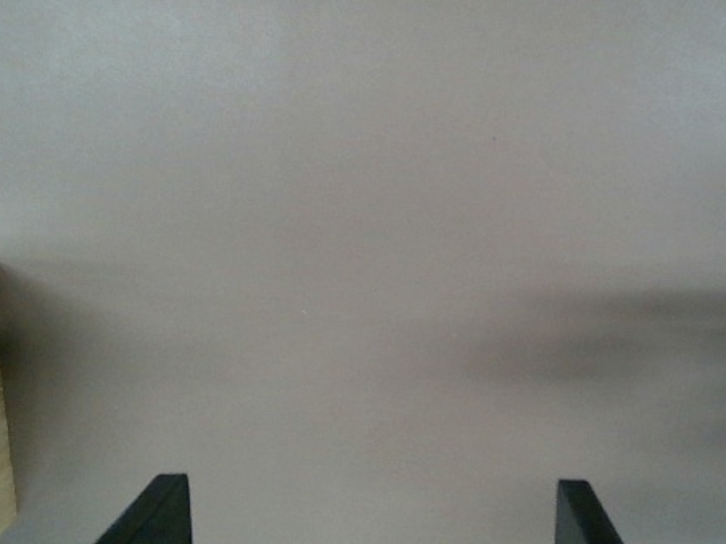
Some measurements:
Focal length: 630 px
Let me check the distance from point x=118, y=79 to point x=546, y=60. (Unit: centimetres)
34.4
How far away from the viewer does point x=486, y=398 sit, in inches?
21.5
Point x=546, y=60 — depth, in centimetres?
47.6
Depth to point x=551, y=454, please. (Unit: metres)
0.551
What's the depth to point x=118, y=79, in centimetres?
51.9
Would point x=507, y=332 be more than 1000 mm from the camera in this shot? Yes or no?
No.
